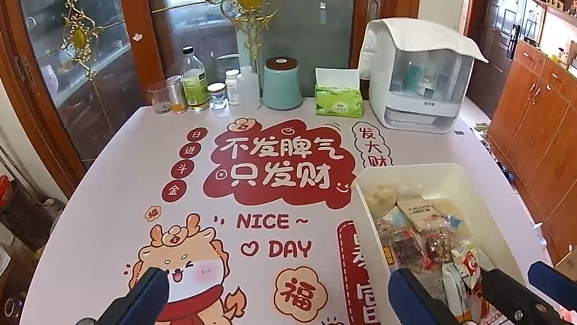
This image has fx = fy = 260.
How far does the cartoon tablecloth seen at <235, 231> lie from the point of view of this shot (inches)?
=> 17.7
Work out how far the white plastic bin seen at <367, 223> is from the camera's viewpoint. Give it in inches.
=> 14.2
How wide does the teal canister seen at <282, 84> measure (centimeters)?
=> 9.9
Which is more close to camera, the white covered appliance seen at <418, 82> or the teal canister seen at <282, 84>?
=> white covered appliance
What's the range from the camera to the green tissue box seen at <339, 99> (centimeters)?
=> 65.4
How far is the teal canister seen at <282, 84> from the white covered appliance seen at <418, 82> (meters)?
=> 0.358
